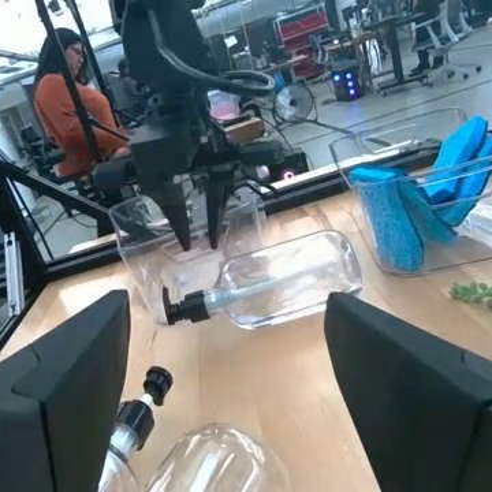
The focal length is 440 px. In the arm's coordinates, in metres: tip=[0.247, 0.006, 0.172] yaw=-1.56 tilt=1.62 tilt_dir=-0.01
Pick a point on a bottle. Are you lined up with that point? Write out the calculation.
Bottle: pixel (320, 272)
Spot straight below the gripper: below the picture
Error right in the picture ~ 0.078 m
Error up in the picture ~ 0.274 m
Picture right, in the arm's axes = (cos(yaw), sin(yaw)) = (cos(-1.56), sin(-1.56)) = (0.011, -1.000)
Picture up, in the arm's axes = (-sin(yaw), cos(yaw)) = (1.000, 0.011)
Move = error right * picture right + error up * picture up = 0.078 * (0.011, -1.000) + 0.274 * (1.000, 0.011) = (0.275, -0.075) m
New position = tip + move = (0.247, 0.006) + (0.275, -0.075) = (0.522, -0.069) m
Length of the move = sqrt(0.275**2 + (-0.075)**2) = 0.285 m
Lined up (within 0.02 m)? 0.285 >= 0.02, so no
